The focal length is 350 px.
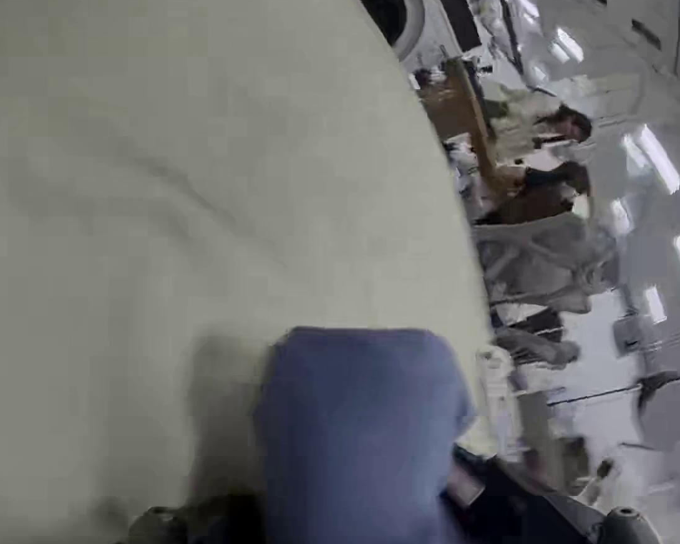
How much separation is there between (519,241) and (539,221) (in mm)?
115

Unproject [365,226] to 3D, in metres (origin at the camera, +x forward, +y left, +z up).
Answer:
(0.246, -0.017, 0.032)

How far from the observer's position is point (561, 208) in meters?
1.330

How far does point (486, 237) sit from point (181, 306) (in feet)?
4.638

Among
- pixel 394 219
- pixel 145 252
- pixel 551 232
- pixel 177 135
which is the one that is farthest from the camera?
pixel 551 232

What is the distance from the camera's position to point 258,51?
17.7 centimetres

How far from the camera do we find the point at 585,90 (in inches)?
195.91

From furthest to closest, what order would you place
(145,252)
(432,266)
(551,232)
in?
(551,232), (432,266), (145,252)

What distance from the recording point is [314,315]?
15.8 cm

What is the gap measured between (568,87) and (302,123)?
7335 mm

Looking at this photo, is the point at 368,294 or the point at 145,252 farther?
the point at 368,294

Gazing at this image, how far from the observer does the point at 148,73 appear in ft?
0.343

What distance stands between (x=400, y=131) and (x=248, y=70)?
0.368 m

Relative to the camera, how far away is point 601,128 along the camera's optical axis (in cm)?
523.1

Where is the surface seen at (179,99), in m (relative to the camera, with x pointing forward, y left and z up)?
(0.116, 0.060, 0.065)

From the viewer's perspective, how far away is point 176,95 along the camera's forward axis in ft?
0.379

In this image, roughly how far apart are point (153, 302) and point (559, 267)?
1.413 meters

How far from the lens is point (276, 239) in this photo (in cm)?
14.9

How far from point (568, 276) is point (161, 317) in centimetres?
142.3

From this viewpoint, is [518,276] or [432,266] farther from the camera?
[518,276]

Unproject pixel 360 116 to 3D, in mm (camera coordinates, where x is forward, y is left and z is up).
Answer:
(319, -15, 148)

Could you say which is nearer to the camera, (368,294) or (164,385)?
(164,385)

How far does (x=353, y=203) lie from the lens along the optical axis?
0.786 feet
